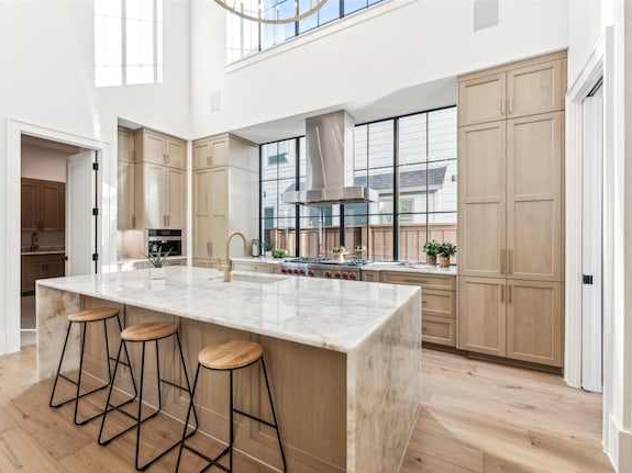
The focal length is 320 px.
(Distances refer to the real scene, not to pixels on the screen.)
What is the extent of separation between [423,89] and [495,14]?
83cm

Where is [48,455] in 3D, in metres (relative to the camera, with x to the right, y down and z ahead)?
(-1.46, 1.20, 1.67)

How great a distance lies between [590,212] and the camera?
254cm

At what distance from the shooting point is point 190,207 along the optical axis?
17.0 ft

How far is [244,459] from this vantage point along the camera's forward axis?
170 centimetres

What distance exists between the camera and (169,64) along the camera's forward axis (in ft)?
16.0

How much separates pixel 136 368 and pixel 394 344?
1887 mm

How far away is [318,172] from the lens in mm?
4177

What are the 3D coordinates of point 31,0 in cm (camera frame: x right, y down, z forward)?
(-311, -257, 332)

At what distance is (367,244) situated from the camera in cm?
446

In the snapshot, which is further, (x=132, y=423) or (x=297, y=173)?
(x=297, y=173)

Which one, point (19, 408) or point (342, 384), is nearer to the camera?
point (342, 384)

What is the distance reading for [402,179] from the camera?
4.17m

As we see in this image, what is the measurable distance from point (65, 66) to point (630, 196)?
526 centimetres

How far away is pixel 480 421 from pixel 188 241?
456cm

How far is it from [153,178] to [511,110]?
4.53m

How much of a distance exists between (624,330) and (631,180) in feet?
2.44

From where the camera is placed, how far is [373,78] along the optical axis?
3.65m

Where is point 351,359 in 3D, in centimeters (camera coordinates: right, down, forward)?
(12, 42, 108)

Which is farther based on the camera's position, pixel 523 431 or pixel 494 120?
pixel 494 120

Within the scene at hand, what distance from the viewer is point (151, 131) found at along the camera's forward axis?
4.61 metres

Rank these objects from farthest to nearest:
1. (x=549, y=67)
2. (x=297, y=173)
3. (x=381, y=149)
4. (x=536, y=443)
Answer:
(x=297, y=173) > (x=381, y=149) > (x=549, y=67) > (x=536, y=443)

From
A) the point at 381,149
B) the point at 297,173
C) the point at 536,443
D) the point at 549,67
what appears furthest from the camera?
the point at 297,173
